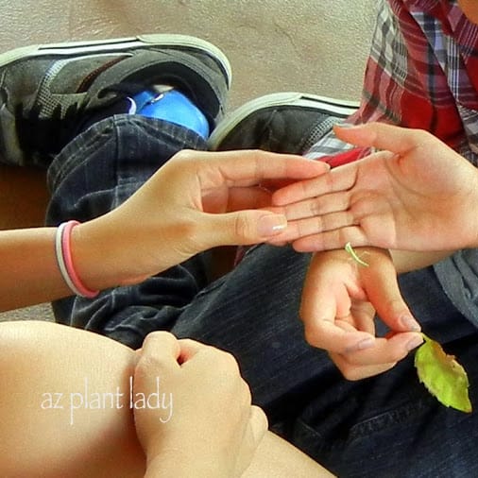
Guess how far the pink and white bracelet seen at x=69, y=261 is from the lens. It's roughly 81.6 cm from the lens.
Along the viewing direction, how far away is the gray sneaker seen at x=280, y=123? Its depth is about 103.2 cm.
